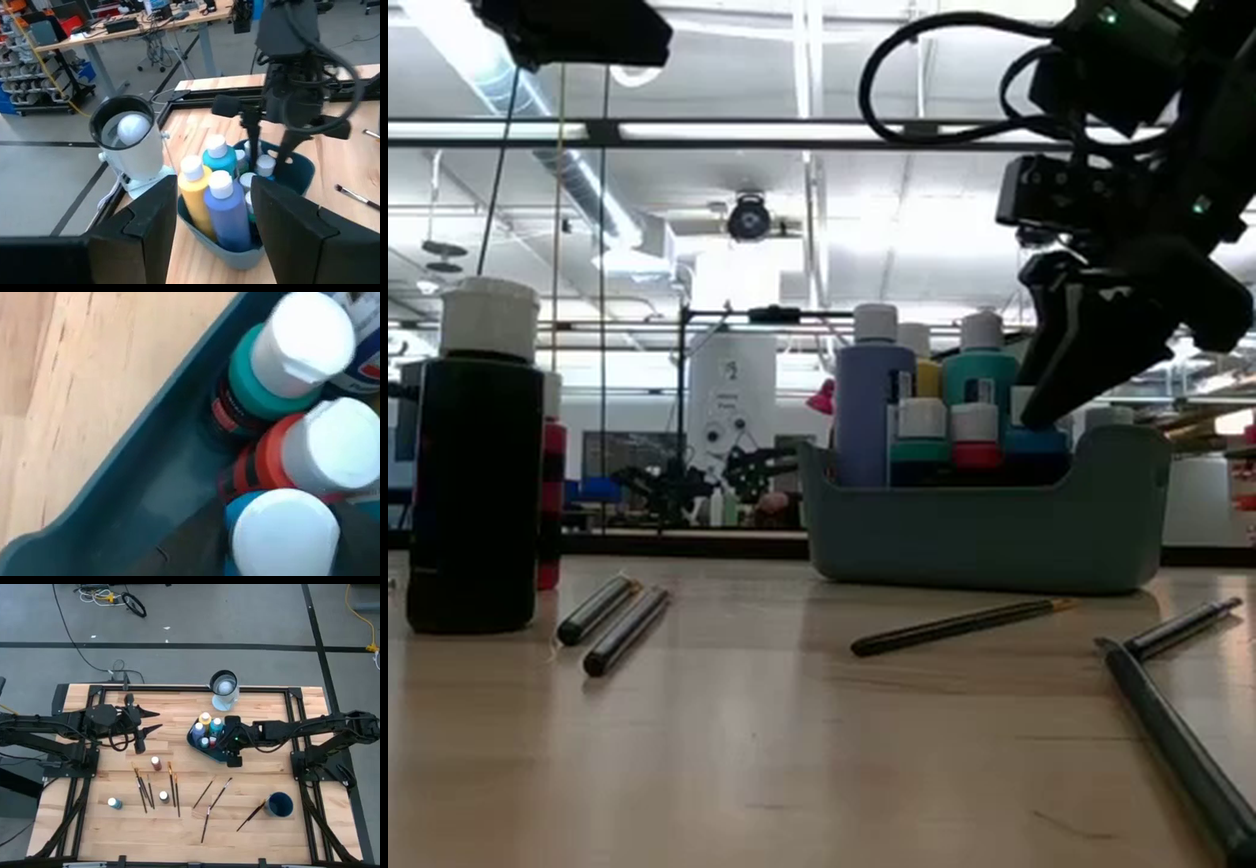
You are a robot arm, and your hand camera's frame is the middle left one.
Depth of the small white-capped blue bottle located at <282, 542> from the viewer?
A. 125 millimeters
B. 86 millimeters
B. 86 millimeters
